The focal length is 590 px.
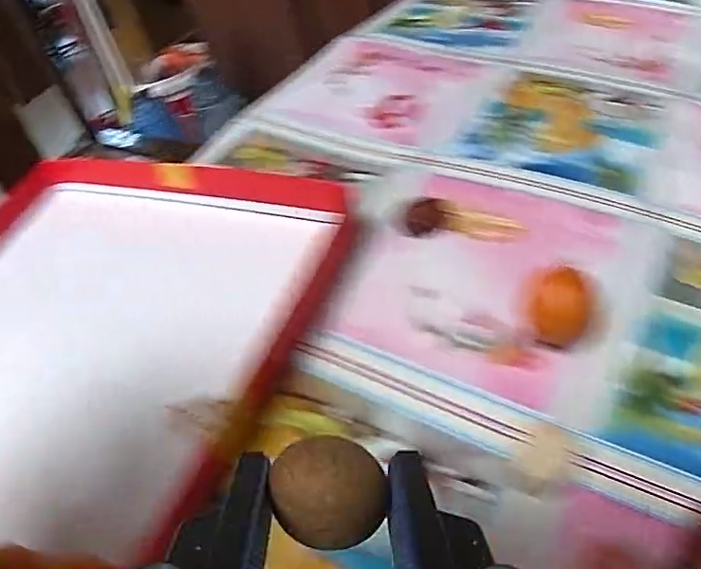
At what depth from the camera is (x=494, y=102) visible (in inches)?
15.46

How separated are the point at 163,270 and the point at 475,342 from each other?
0.583 ft

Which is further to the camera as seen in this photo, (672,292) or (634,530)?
(672,292)

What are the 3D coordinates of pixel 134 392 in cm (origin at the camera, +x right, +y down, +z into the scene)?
(-10.4, 5.1, 26.4)

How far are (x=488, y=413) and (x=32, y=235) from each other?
1.093 ft

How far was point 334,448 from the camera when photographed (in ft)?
0.372

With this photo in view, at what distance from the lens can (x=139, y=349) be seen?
0.928 feet

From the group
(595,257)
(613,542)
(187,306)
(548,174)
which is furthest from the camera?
(548,174)

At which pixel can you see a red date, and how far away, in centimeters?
[424,215], 30.6 centimeters

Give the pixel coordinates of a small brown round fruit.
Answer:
(329,491)

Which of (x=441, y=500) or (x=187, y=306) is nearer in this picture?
(x=441, y=500)

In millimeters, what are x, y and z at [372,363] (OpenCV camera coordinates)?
(10, 35, 261)

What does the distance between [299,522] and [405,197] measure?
0.835 feet

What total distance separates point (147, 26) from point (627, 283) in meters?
2.143

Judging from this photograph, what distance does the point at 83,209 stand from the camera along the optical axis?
384mm

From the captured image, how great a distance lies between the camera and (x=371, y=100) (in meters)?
0.423

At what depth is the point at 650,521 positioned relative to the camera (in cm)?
18.0

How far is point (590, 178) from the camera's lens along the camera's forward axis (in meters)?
0.316

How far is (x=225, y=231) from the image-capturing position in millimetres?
333

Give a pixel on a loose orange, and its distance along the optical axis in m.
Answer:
(560,304), 0.227 m
